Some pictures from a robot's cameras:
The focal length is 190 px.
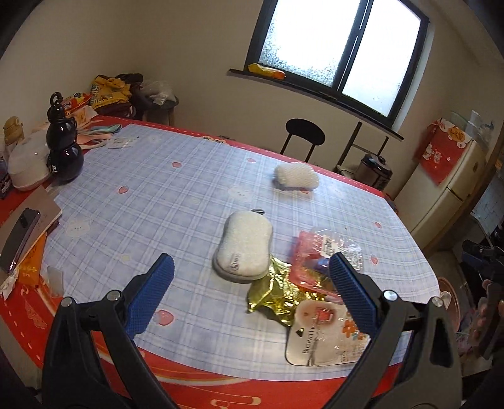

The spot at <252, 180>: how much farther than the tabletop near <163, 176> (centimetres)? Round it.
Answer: 7
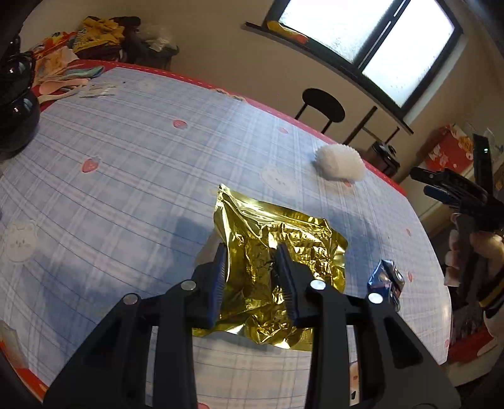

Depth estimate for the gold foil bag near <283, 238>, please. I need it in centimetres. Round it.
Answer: 12
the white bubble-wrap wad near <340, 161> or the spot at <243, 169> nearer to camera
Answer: spot at <243, 169>
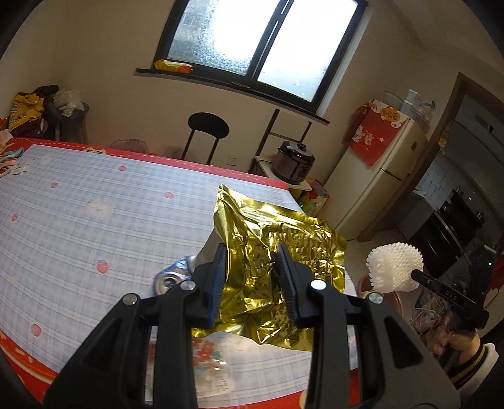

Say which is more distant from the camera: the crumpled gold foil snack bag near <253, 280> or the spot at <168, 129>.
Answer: spot at <168, 129>
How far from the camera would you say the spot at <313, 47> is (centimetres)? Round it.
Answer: 117
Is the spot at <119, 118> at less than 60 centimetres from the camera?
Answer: nope
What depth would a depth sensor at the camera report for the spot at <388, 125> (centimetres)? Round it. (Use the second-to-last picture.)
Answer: 121
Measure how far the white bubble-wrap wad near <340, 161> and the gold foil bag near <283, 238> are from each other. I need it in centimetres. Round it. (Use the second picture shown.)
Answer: 29
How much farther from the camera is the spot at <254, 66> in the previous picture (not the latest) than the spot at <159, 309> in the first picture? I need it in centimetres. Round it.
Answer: 73
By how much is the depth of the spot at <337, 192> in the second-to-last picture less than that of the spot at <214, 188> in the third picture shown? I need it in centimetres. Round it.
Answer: 20
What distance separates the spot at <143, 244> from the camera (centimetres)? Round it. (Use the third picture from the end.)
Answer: 29
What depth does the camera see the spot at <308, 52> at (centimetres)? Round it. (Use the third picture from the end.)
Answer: 107
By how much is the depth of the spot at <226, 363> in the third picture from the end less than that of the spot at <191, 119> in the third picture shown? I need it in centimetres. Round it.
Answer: 79
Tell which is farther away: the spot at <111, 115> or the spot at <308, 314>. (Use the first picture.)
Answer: spot at <111, 115>
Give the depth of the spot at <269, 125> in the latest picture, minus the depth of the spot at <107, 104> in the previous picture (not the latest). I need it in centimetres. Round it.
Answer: 120
